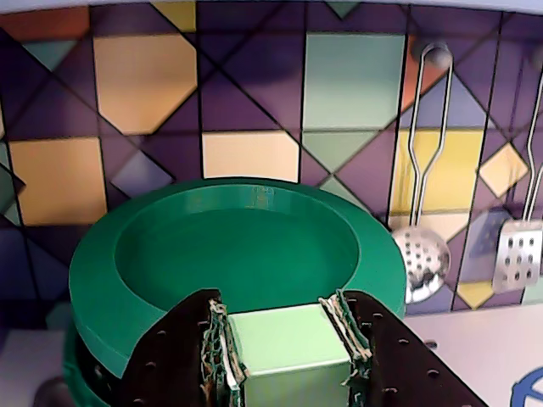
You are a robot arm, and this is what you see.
(1) Report the depth value at the surface at (407, 111).
A) 80 mm
B) 38 mm
C) 168 mm
D) 351 mm
Solution: D
(2) How far back from the lens is the surface at (377, 45)?
A) 159 mm
B) 76 mm
C) 36 mm
D) 334 mm
Solution: D
(3) Give me the depth of the surface at (461, 231).
A) 390 mm
B) 189 mm
Solution: A
